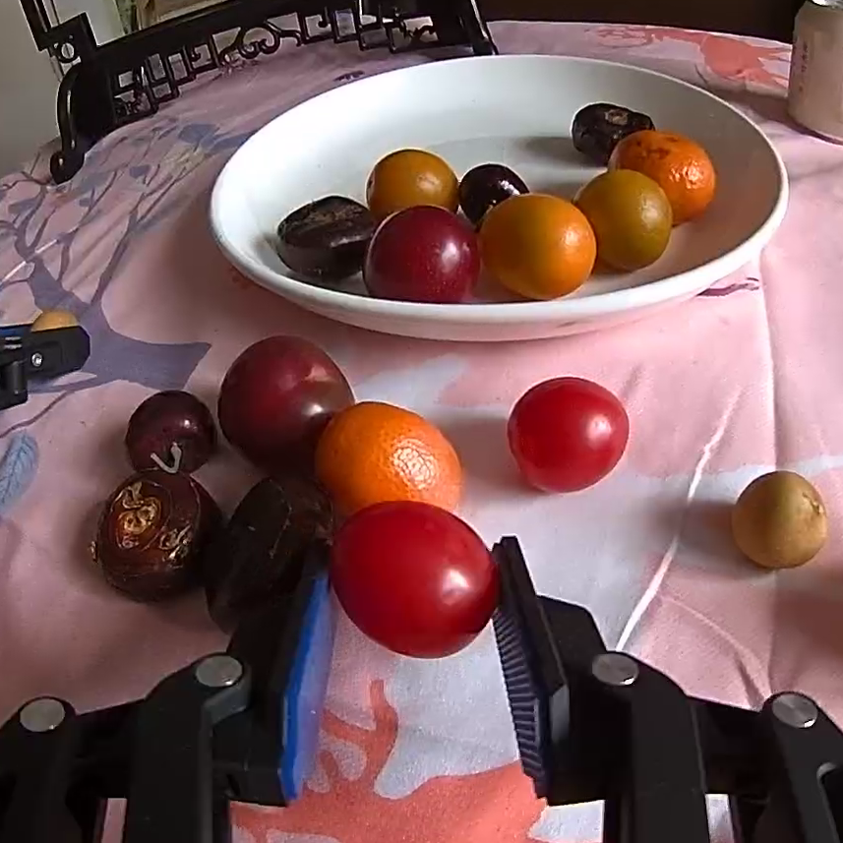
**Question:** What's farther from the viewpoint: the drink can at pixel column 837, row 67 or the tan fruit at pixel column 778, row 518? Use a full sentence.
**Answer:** Between the drink can at pixel column 837, row 67 and the tan fruit at pixel column 778, row 518, the greater distance from the camera belongs to the drink can.

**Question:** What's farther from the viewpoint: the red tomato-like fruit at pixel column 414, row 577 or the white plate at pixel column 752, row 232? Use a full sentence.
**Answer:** Between the red tomato-like fruit at pixel column 414, row 577 and the white plate at pixel column 752, row 232, the greater distance from the camera belongs to the white plate.

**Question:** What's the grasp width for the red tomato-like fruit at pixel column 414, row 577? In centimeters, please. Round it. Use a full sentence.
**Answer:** A gripper closing on the red tomato-like fruit at pixel column 414, row 577 needs an opening of about 3 cm.

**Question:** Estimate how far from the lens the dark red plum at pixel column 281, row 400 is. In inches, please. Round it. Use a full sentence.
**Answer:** The distance from the camera to the dark red plum at pixel column 281, row 400 is 6 in.

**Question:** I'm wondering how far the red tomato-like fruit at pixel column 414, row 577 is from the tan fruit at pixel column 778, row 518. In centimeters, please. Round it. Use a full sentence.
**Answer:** distance from the tan fruit at pixel column 778, row 518 to the red tomato-like fruit at pixel column 414, row 577 is roughly 9 cm

